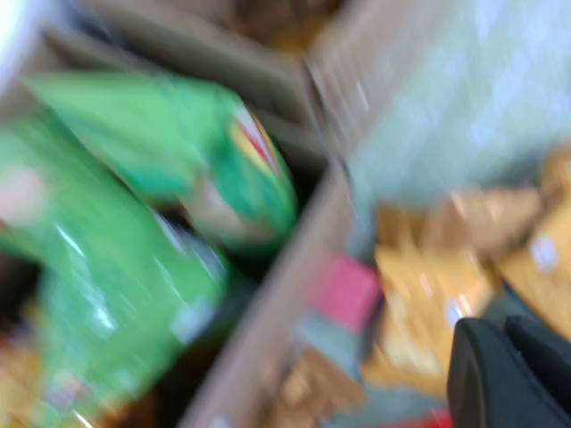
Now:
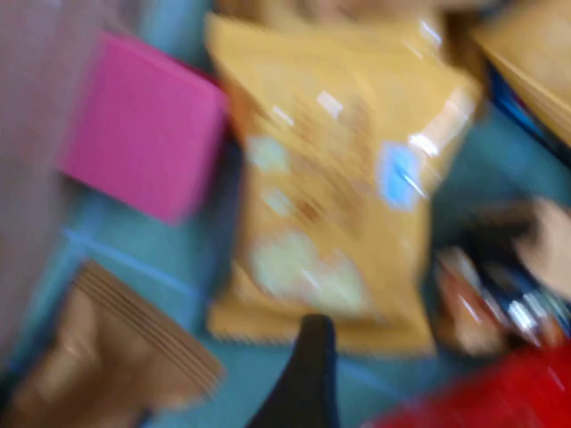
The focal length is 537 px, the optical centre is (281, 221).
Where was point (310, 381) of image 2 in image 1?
on the gripper
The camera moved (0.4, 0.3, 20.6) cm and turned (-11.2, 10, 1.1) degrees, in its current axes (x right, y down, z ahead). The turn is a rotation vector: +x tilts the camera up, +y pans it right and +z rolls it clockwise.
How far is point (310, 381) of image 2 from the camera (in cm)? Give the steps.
Same point in image 1: it moves with the camera, so can't triangulate
Depth ~ 8.3 cm
